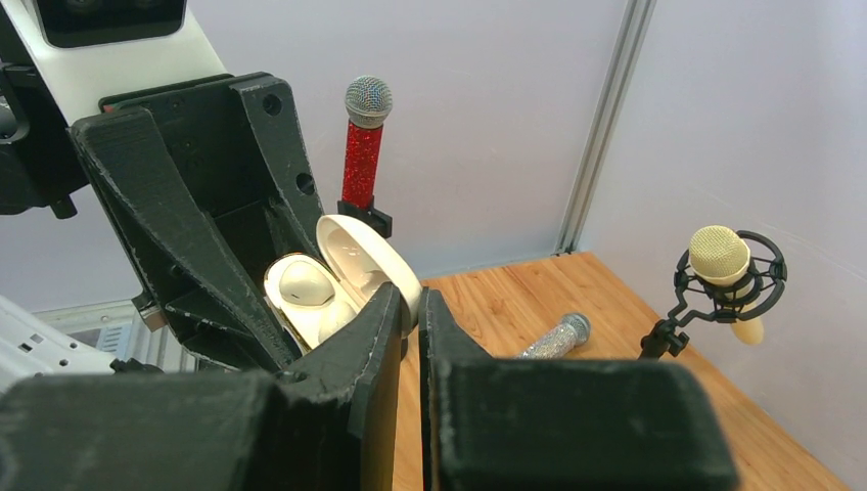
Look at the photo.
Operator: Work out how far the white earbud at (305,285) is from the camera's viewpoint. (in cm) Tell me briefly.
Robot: That's 14.5 centimetres.
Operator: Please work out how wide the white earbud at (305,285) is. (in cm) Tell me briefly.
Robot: Just about 1.7 centimetres.
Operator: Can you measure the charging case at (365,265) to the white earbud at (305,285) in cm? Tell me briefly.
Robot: It comes to 2.1 centimetres.
